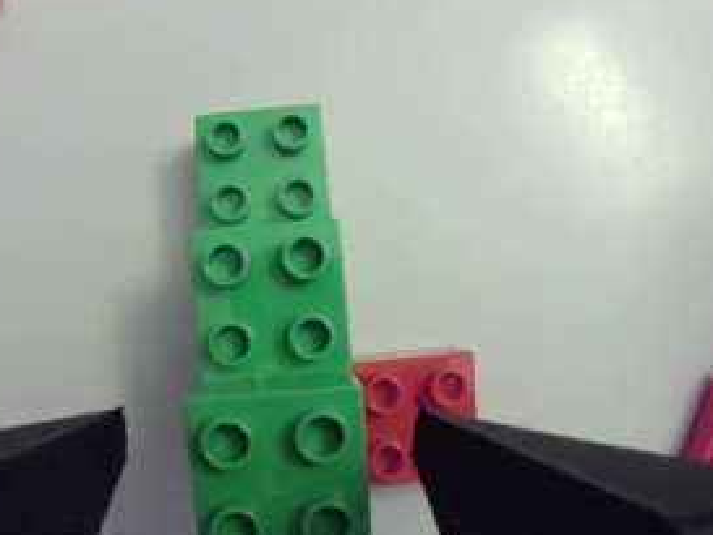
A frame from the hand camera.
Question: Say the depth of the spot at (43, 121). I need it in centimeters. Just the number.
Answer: 15.3

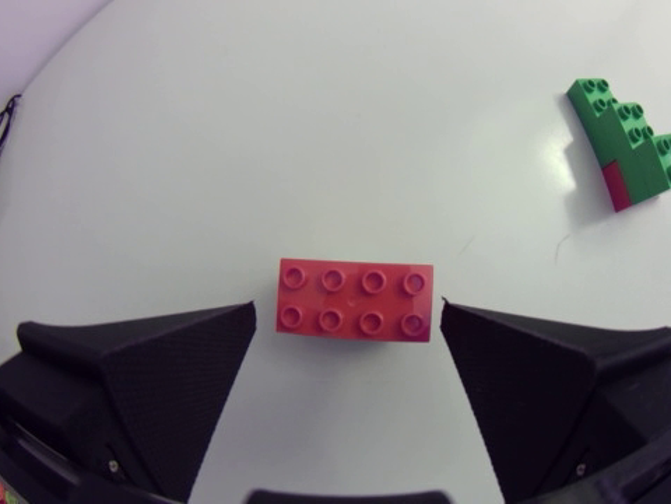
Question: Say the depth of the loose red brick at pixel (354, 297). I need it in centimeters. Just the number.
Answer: 12.6

